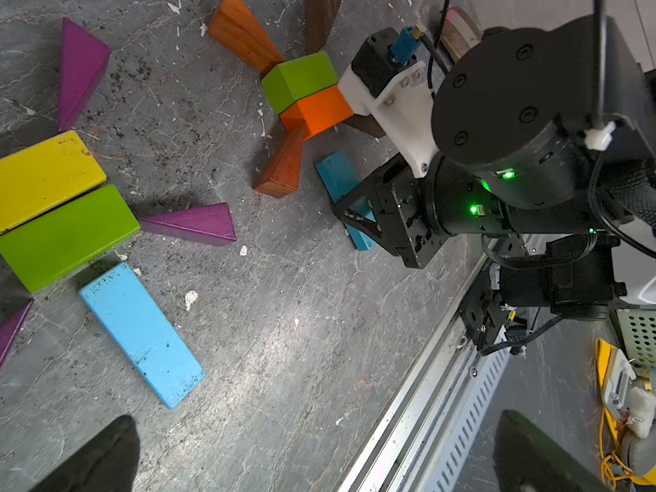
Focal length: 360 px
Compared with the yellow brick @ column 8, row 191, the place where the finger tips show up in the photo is lower.
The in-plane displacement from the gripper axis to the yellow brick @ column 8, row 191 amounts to 0.150 m to the left and 0.027 m up.
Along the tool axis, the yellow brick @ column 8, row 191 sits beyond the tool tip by 0.103 m.
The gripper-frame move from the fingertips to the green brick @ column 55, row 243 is 0.133 m to the left, 0.002 m up and 0.100 m forward.
